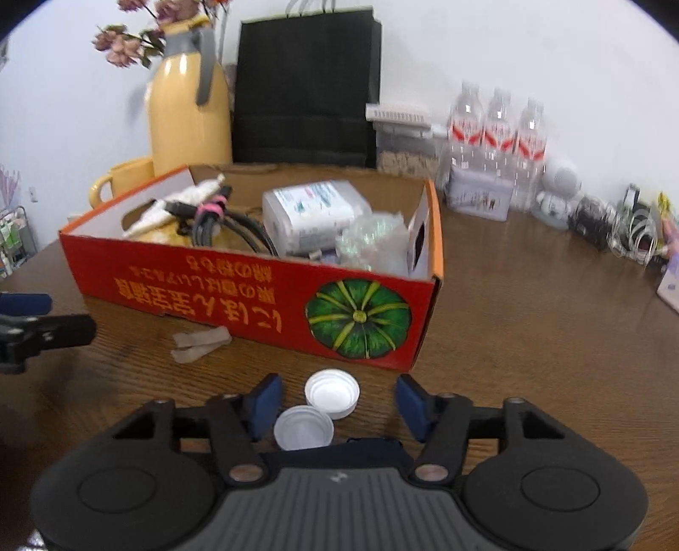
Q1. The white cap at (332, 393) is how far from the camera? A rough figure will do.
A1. ~17 centimetres

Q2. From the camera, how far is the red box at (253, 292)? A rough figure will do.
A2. ~18 centimetres

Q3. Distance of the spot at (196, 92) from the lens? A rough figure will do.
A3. ~34 centimetres

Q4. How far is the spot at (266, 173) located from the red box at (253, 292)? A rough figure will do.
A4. ~24 centimetres

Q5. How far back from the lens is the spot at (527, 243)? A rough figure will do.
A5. ~39 centimetres

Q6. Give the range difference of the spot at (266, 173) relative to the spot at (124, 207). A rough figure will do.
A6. ~8 centimetres

